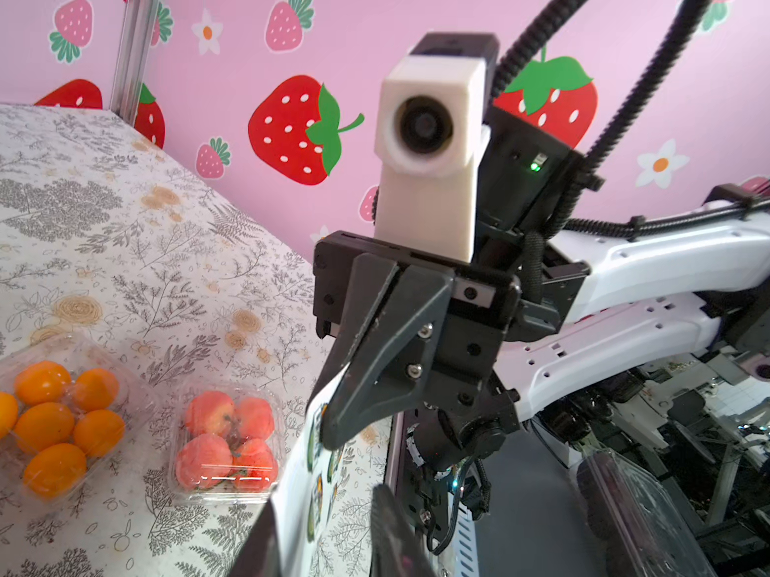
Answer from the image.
<question>From where the fingers are now, what move reaches the white sticker sheet at (x=298, y=488)? Give all three directions. In metres, please. Round it.</question>
<answer>Left: 0.01 m; up: 0.01 m; back: 0.00 m.</answer>
<question>Does the small peach box at (x=226, y=441) lie closer than 0.1 m to the tips of the claw? Yes or no?</question>
<answer>No.</answer>
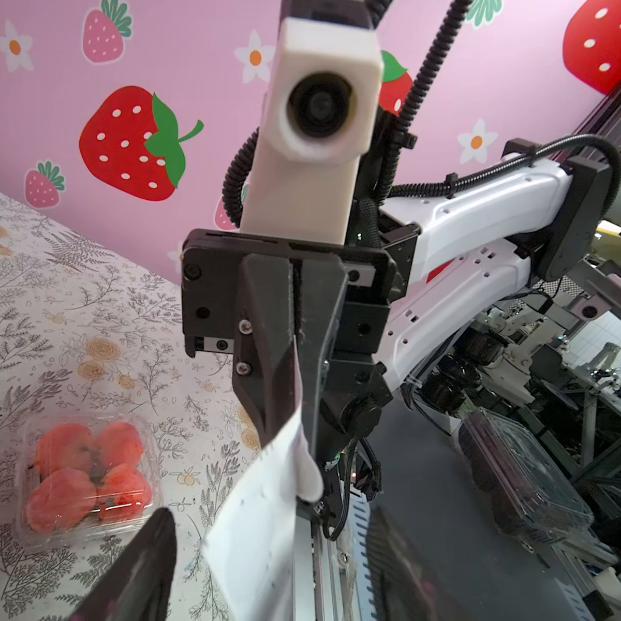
<question>Does the small peach-pink punnet at (x=89, y=477) lie closer than 0.11 m to the tips of the claw? Yes or no?</question>
<answer>No.</answer>
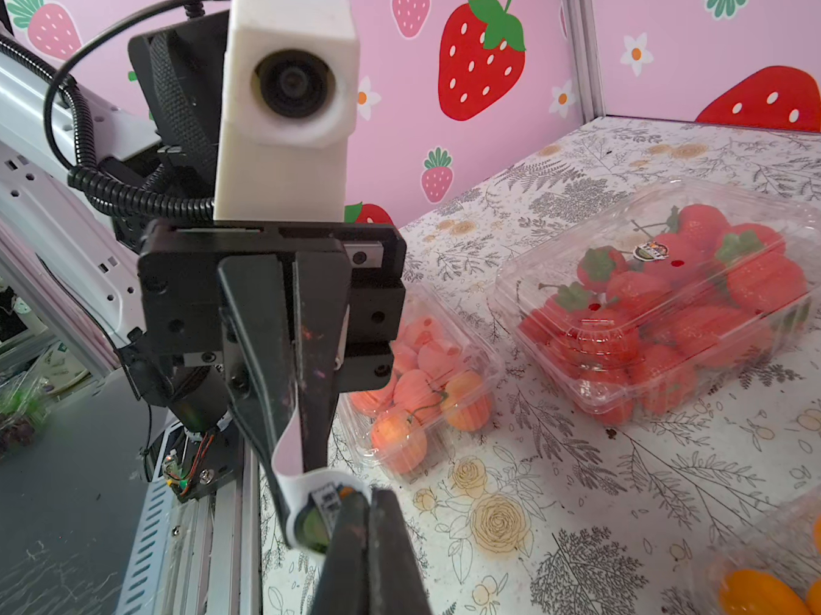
<question>Does the strawberries at (x=676, y=301) lie closer than 0.6 m to the tips of the claw? Yes or no?</question>
<answer>Yes.</answer>
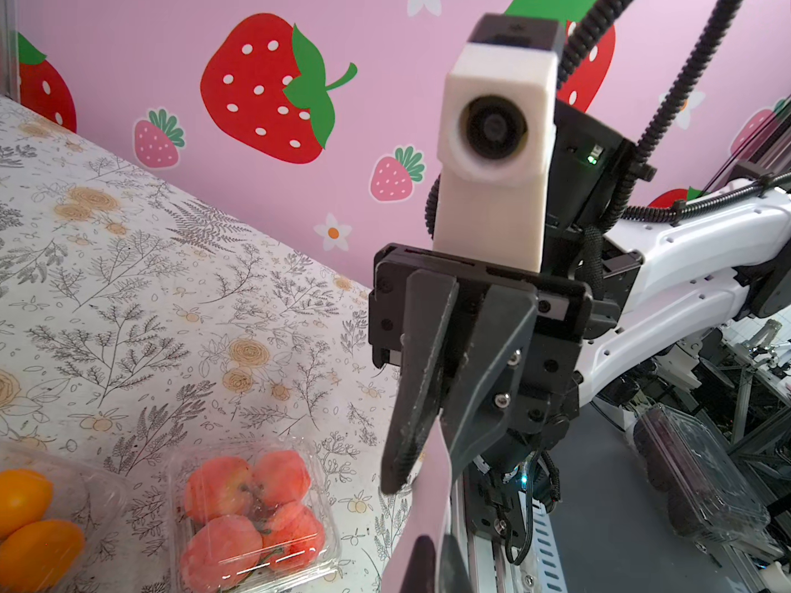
<question>Does the small peach box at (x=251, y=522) lie closer than 0.1 m to the tips of the claw? Yes or no?</question>
<answer>No.</answer>
